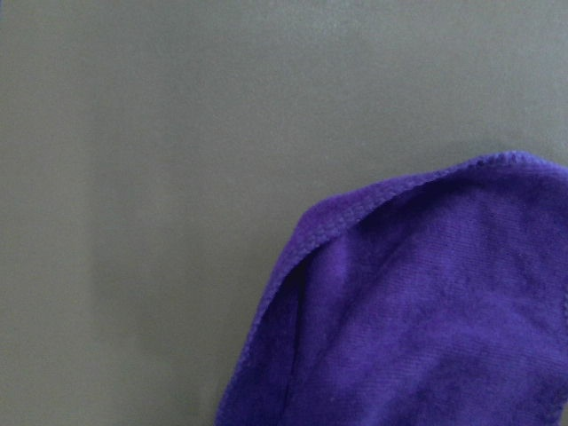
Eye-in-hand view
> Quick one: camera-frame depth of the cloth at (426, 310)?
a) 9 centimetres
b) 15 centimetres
b
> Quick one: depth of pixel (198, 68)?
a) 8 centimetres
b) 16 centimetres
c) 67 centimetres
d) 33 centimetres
b
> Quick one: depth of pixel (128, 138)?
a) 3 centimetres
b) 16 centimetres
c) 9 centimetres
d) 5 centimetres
b
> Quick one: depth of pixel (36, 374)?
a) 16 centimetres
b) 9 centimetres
a
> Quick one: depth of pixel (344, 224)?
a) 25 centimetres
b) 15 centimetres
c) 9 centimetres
b
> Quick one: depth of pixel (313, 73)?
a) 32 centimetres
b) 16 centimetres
b
